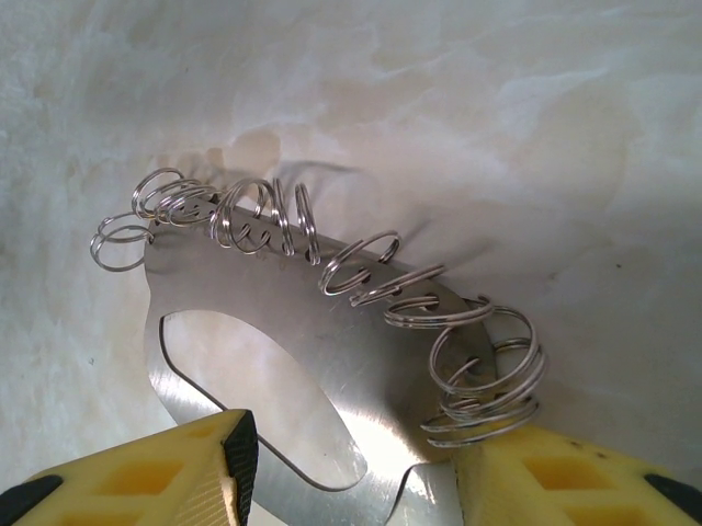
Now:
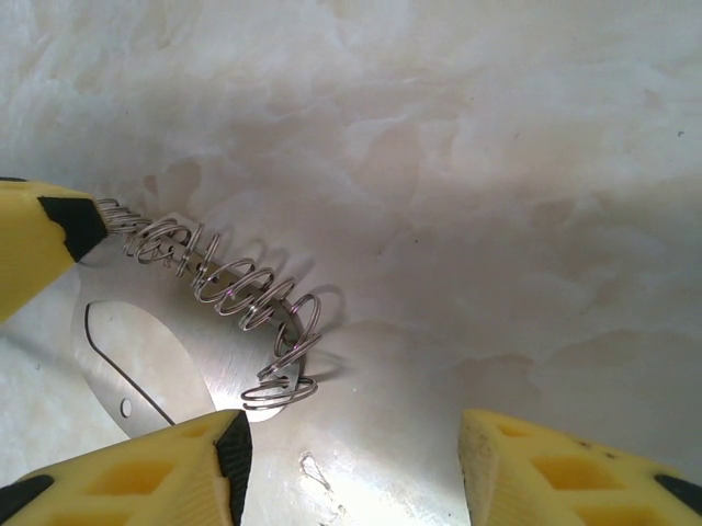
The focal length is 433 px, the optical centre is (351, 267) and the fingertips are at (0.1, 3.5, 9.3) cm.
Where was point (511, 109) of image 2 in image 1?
out of view
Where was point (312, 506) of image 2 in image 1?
out of view
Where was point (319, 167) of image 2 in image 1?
[453, 145]
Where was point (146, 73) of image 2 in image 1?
[210, 20]
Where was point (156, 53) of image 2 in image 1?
out of view
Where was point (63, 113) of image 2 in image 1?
[116, 72]
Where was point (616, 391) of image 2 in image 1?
out of view
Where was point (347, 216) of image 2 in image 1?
[498, 219]
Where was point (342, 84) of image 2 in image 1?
[491, 22]
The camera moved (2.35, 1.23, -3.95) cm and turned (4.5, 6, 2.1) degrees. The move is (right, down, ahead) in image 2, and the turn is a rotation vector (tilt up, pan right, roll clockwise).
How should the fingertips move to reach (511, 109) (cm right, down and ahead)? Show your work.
In image 1: out of view, so can't triangulate
Estimated depth ~ 11.7 cm
Right of the camera = (x - centre x) * depth / focal length = (511 - 351) * 11.7 / 433 = 4.3 cm
Down from the camera = (y - centre y) * depth / focal length = (109 - 267) * 11.7 / 433 = -4.3 cm
From the fingertips = (right, down, depth) - fingertips = (4.3, -4.3, 11.7) - (0.1, 3.5, 9.3) = (4.2, -7.8, 2.4) cm
Is that point where the fingertips would close? no
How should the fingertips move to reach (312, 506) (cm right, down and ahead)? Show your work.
In image 1: out of view, so can't triangulate
Estimated depth ~ 13.1 cm
Right of the camera = (x - centre x) * depth / focal length = (312 - 351) * 13.1 / 433 = -1.2 cm
Down from the camera = (y - centre y) * depth / focal length = (506 - 267) * 13.1 / 433 = 7.2 cm
From the fingertips = (right, down, depth) - fingertips = (-1.2, 7.2, 13.1) - (0.1, 3.5, 9.3) = (-1.3, 3.7, 3.8) cm
Is that point where the fingertips would close? no
